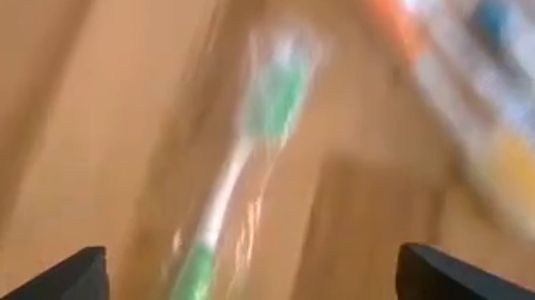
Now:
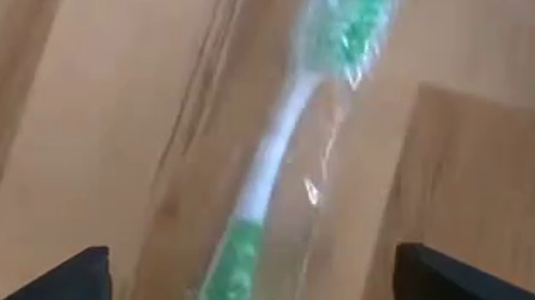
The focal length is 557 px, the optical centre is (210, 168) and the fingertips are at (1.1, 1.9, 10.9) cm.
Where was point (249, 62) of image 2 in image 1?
[204, 134]
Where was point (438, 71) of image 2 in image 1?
[337, 137]
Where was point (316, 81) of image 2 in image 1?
[253, 145]
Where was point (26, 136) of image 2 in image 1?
[32, 181]
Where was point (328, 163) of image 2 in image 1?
[260, 205]
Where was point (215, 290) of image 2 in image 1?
[180, 299]
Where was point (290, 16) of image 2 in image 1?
[233, 100]
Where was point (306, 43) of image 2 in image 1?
[245, 119]
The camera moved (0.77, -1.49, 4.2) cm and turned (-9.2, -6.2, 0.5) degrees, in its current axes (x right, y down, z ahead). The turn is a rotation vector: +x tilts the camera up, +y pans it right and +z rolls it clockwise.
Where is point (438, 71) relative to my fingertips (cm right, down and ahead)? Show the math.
Same point in image 1: (337, 137)
Lens distortion: small
With the camera's turn undone = (337, 137) rotated by (9.2, 6.2, -0.5) degrees = (405, 42)
Shift in x = 405 - 438 = -33 px
Pixels from centre = 405 - 210 = 195 px
Depth = (focal length · move right - pixels from centre · move ahead) / shift = (557 · 0.77 - 195 · 4.2) / (-33) = (428.89 - 819) / (-33) = -390.11 / (-33) = 11.8 cm
Right of the camera = (x - centre x) · depth / focal length = (438 - 210) · 11.8 / 557 = 4.8 cm
Down from the camera = (y - centre y) · depth / focal length = (71 - 168) · 11.8 / 557 = -2.1 cm
From the fingertips = (right, down, depth) - fingertips = (4.8, -2.1, 11.8) - (1.1, 1.9, 10.9) = (3.7, -4.0, 0.9) cm
Would the fingertips close on that exact spot? no
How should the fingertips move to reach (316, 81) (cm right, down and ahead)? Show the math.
Same point in image 1: (253, 145)
Lens distortion: small
With the camera's turn undone = (253, 145) rotated by (9.2, 6.2, -0.5) degrees = (315, 52)
Shift in y = 52 - 81 = -29 px
Pixels from centre = 52 - 168 = -116 px
Depth = (focal length · move down - pixels from centre · move ahead) / shift = (557 · (-1.49) - (-116) · 4.2) / (-29) = (-829.93 - (-487.2)) / (-29) = -342.73 / (-29) = 11.8 cm
Right of the camera = (x - centre x) · depth / focal length = (316 - 210) · 11.8 / 557 = 2.2 cm
Down from the camera = (y - centre y) · depth / focal length = (81 - 168) · 11.8 / 557 = -1.8 cm
From the fingertips = (right, down, depth) - fingertips = (2.2, -1.8, 11.8) - (1.1, 1.9, 10.9) = (1.1, -3.7, 0.9) cm
Would the fingertips close on that exact spot? no
